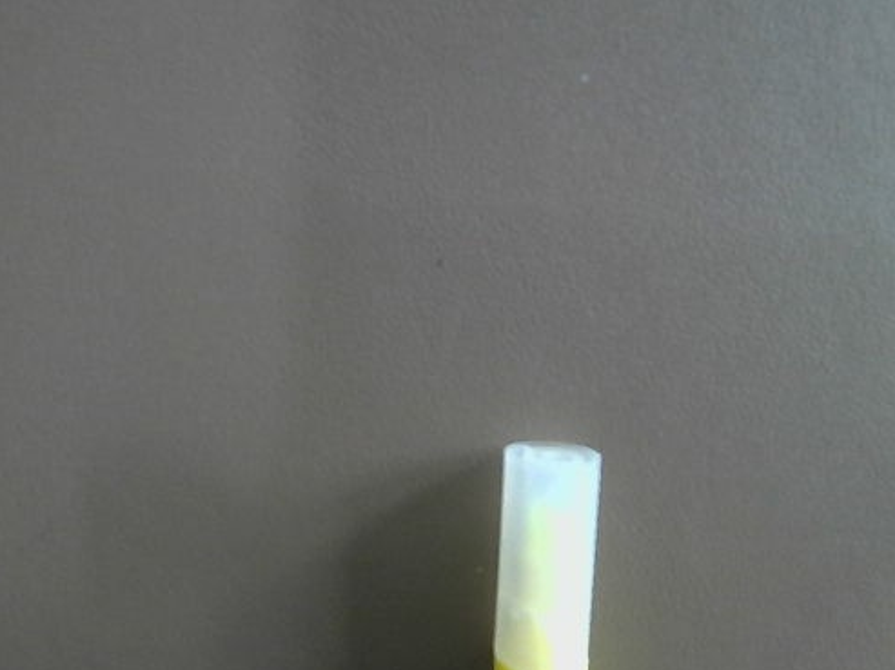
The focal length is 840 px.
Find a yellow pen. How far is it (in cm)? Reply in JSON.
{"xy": [547, 623], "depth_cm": 13.3}
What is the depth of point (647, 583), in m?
0.146
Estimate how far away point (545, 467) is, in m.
0.133
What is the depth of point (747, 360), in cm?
14.3
